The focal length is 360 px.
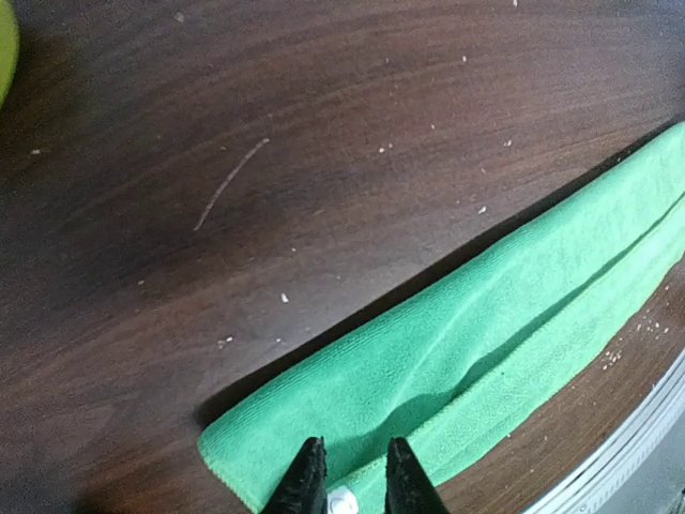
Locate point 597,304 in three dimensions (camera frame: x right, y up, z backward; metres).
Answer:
(0.188, -0.028, -0.231)

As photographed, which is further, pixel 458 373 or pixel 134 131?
pixel 458 373

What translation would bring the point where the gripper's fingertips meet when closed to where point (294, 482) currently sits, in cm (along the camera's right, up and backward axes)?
(-1.3, 0.6, 2.5)

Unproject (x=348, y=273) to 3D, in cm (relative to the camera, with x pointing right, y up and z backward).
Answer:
(-0.2, -0.3, -18.1)

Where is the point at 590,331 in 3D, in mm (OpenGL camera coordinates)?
(183, -49, -232)

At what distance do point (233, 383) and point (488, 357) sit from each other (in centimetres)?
14.8

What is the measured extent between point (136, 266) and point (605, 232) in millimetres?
305

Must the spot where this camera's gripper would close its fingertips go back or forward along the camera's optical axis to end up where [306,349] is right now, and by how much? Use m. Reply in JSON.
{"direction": "forward", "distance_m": 0.088}

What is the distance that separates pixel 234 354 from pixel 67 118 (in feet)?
0.490

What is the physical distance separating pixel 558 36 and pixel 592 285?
19.0 cm

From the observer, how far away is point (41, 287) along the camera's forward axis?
13.6 cm

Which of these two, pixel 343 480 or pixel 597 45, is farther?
pixel 597 45

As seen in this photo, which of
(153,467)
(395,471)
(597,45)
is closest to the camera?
(395,471)

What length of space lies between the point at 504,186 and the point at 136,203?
20.3 centimetres

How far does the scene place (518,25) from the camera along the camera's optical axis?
0.192m

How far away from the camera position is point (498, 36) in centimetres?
18.9

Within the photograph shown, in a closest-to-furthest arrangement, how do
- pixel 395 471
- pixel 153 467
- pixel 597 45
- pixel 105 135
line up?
pixel 395 471, pixel 105 135, pixel 153 467, pixel 597 45

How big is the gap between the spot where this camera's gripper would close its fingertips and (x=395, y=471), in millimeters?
21

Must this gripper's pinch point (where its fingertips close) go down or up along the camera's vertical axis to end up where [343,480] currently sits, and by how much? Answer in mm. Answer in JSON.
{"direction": "down", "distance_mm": 61}

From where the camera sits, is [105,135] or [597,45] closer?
[105,135]

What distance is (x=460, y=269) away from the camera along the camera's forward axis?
19.4cm

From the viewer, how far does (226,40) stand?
14.8cm

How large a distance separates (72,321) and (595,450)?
44.8 centimetres

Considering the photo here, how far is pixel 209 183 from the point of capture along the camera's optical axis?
0.514 feet

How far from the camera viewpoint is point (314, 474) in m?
0.073

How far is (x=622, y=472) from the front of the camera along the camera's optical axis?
31.1 cm

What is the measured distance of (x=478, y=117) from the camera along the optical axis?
191 mm
